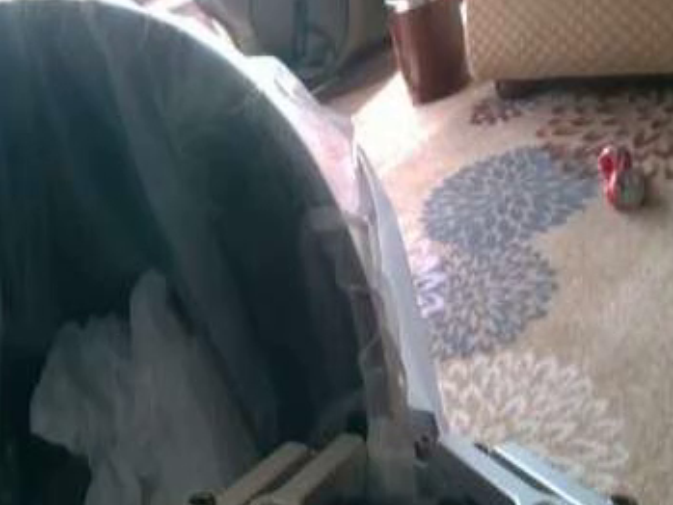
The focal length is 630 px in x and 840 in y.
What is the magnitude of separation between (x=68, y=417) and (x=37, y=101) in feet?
0.303

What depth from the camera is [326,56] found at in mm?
2388

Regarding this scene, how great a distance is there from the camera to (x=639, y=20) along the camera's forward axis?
1268 mm

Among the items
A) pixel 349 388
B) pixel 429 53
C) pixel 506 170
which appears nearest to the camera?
pixel 349 388

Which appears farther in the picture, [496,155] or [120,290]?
[496,155]

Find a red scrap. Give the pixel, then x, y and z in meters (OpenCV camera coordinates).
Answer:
(621, 176), at (0.487, -0.098, 1.046)

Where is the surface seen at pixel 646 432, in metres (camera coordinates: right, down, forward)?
(0.350, 0.152, 0.695)

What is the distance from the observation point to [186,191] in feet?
0.689

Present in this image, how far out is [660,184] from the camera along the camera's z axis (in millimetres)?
1062

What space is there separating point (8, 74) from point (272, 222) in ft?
0.311

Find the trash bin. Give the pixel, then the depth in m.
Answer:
(26,305), 0.234 m

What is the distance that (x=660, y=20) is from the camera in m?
1.234

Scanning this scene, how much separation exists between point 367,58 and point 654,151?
4.983 feet

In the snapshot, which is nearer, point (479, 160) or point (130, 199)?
point (130, 199)

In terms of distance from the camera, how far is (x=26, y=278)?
0.756 feet

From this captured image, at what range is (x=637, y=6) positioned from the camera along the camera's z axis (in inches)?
49.86

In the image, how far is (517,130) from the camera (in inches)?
57.07

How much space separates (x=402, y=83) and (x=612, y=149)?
3.459 feet

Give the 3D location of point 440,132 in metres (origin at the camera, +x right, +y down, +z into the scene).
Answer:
(0.275, -0.239, 1.632)
